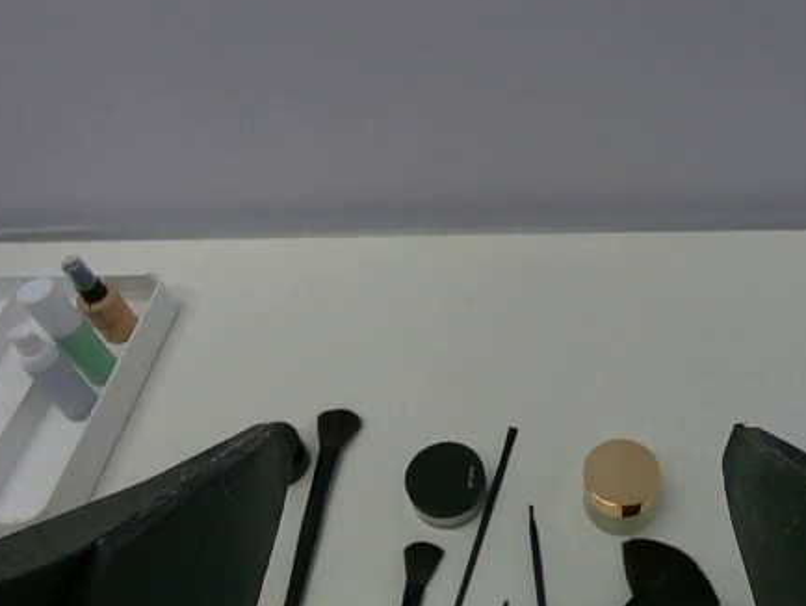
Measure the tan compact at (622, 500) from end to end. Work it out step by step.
Real size ≈ 6.9 cm
Opposite edges: (622, 439), (622, 534)
Size in the image = 534 - 439 = 95 px
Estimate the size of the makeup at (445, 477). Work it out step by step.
Real size ≈ 6.5 cm
Opposite edges: (445, 443), (445, 526)
Size in the image = 526 - 443 = 83 px
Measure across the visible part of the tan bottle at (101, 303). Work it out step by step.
Real size ≈ 9.2 cm
Opposite edges: (63, 261), (131, 335)
Size in the image = √((131 - 63)² + (335 - 261)²) = 100 px
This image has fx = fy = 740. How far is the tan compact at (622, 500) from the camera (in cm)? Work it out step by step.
Depth = focal length × real size / size in the image = 740 × 6.9 / 95 = 53.7 cm
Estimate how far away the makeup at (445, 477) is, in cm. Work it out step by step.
Depth = focal length × real size / size in the image = 740 × 6.5 / 83 = 58.0 cm
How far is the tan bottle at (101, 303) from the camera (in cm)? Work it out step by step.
Depth = focal length × real size / size in the image = 740 × 9.2 / 100 = 68.1 cm
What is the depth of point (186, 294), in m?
0.748
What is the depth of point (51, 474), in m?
0.618
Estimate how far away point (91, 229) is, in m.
0.849
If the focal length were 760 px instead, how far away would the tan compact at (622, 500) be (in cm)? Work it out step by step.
Depth = focal length × real size / size in the image = 760 × 6.9 / 95 = 55.2 cm
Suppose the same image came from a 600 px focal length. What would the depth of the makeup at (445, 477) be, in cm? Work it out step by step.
Depth = focal length × real size / size in the image = 600 × 6.5 / 83 = 47.0 cm
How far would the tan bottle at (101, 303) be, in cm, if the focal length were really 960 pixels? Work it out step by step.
Depth = focal length × real size / size in the image = 960 × 9.2 / 100 = 88.3 cm
